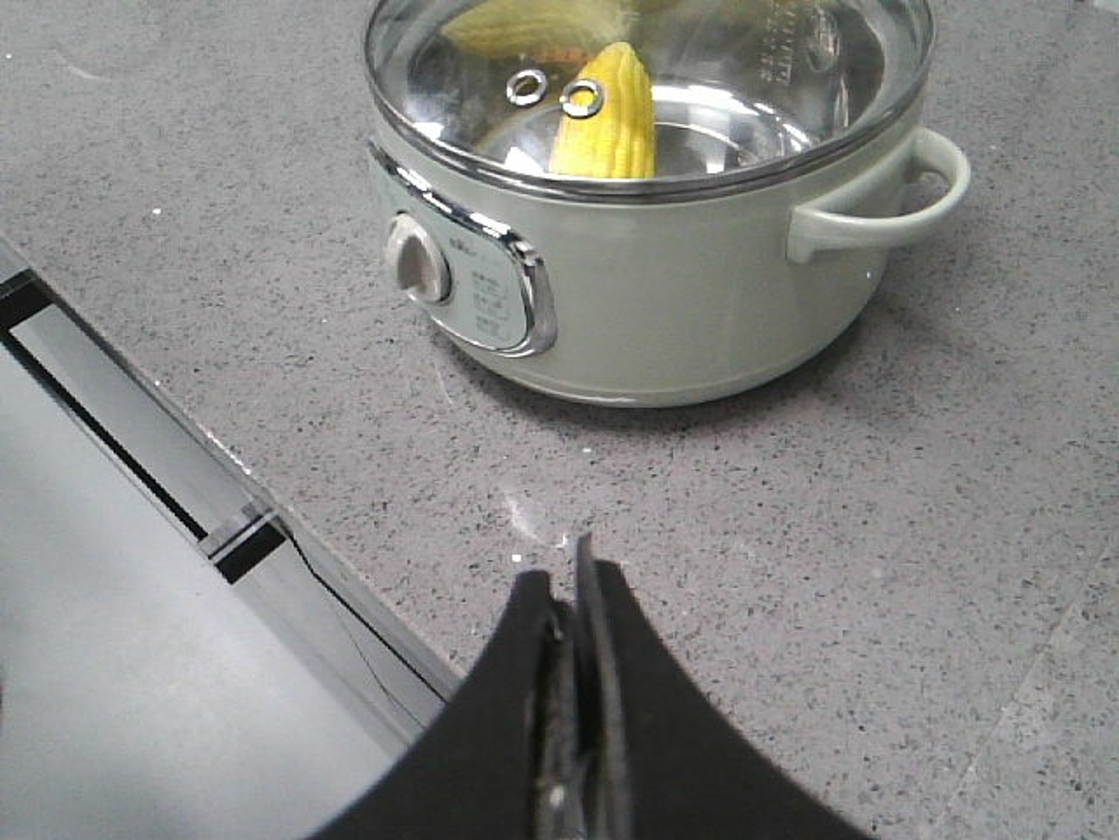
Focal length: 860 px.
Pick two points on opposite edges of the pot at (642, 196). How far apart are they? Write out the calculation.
Actual size ≈ 22.5 cm
Edges: (383, 203), (957, 203)
Size in pixels = 957 − 383 = 574 px
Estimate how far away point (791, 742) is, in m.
0.312
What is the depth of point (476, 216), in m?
0.330
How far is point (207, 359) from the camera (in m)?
0.456
